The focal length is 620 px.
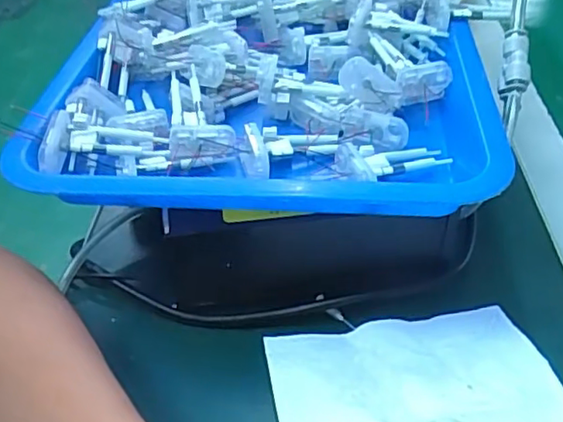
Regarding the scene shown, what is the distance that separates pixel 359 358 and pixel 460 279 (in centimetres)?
7.7

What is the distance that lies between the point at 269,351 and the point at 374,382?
56 millimetres

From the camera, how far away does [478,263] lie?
0.361m

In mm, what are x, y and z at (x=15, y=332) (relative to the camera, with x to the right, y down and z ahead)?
(-112, 51, 261)

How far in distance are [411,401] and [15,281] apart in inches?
7.80

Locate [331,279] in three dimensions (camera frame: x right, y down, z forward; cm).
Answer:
(2.8, 3.8, 35.2)

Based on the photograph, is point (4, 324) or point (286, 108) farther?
point (286, 108)

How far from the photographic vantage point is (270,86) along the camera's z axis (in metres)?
0.366

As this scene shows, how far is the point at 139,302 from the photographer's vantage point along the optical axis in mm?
361

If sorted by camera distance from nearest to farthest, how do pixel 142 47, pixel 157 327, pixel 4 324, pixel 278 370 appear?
1. pixel 4 324
2. pixel 278 370
3. pixel 157 327
4. pixel 142 47

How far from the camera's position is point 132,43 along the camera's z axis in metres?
0.405

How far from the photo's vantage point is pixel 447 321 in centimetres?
34.5

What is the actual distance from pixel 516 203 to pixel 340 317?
0.142m

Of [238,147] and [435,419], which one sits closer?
[435,419]

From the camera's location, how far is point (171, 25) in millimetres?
463

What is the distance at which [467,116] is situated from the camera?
409mm

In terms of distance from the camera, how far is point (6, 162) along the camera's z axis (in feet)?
1.056

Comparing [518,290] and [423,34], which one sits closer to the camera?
[518,290]

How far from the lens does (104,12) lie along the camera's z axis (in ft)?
1.464

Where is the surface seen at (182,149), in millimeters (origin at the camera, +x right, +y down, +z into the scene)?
(-55, -35, 341)

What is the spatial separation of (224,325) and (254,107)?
13.8cm

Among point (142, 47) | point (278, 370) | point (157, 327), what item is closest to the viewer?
point (278, 370)

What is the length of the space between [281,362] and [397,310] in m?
0.073
